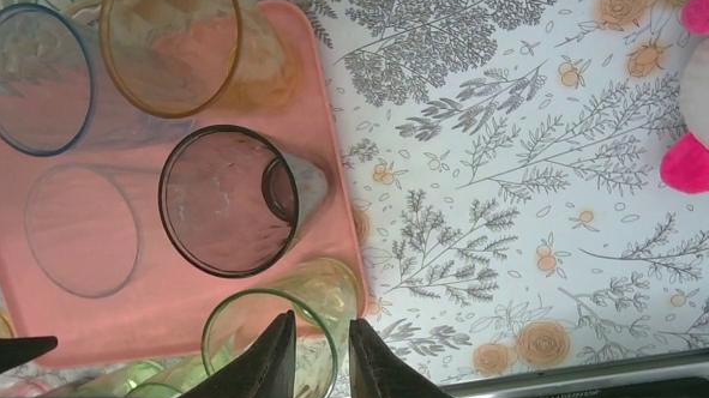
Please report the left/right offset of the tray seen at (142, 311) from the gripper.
left 17.8 centimeters
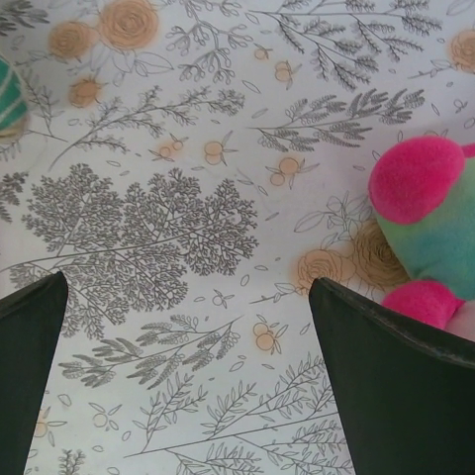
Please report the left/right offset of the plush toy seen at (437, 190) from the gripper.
right 11.1 centimeters
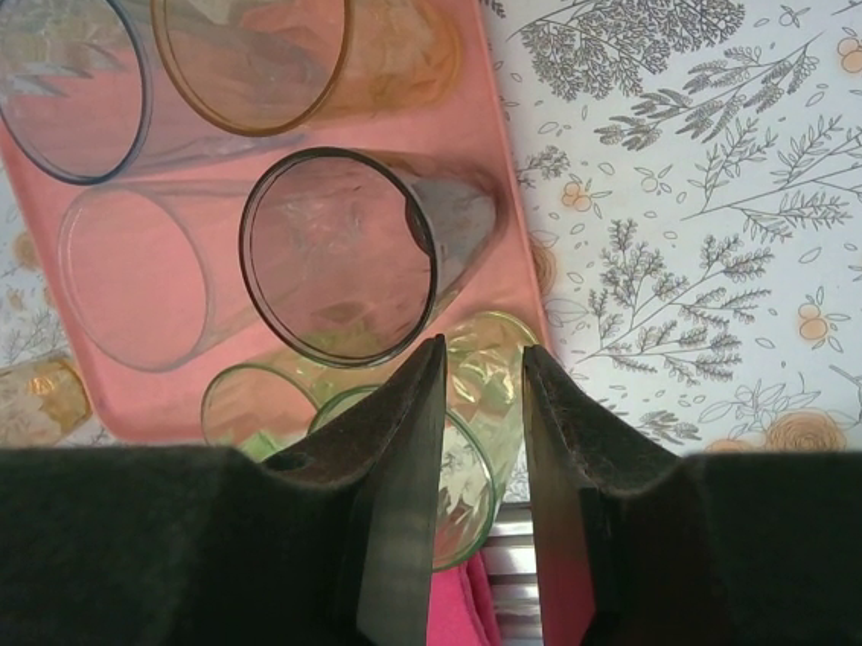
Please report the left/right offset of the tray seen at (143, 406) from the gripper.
left 27.2 centimeters
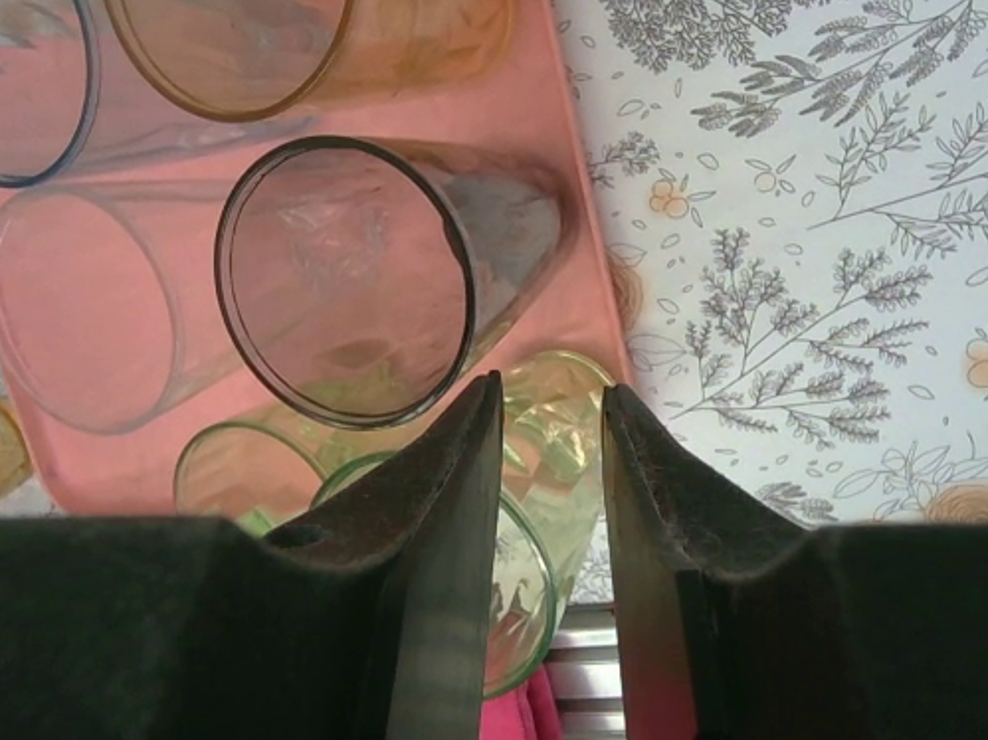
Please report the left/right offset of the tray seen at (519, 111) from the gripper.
left 1.6 centimeters
